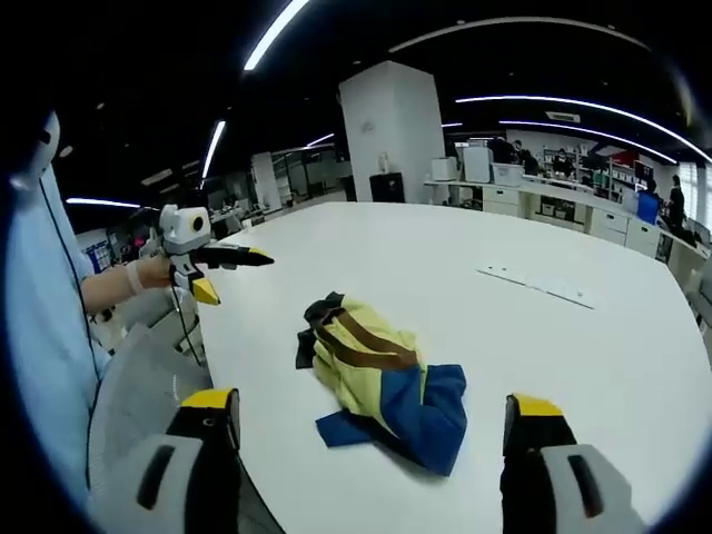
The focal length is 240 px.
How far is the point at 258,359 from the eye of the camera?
34.7cm

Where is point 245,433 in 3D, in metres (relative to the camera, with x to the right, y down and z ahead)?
(-0.156, 0.190, 0.224)

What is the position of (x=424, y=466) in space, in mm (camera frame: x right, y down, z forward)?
(56, 180, 174)

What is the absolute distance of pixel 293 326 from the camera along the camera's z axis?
0.422 metres

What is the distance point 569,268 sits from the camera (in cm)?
44.1

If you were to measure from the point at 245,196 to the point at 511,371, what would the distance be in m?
6.064

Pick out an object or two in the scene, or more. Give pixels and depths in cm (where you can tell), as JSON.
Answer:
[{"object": "strip", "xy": [536, 283], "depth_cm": 41.6}, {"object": "white pillar", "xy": [388, 134], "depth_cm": 249.2}, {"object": "light blue sleeve", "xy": [46, 323]}]

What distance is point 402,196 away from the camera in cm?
266.6

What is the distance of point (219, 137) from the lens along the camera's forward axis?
10.999ft

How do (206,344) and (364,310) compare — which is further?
(206,344)

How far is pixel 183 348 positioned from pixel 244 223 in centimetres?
93.3

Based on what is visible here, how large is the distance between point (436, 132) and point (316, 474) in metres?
3.677

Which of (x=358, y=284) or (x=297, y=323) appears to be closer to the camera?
(x=297, y=323)

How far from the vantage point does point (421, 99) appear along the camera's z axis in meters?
2.450

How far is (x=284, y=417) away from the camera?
0.809 feet

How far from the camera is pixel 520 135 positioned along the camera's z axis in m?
4.261

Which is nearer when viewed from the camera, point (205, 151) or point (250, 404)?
point (250, 404)

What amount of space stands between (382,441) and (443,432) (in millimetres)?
71
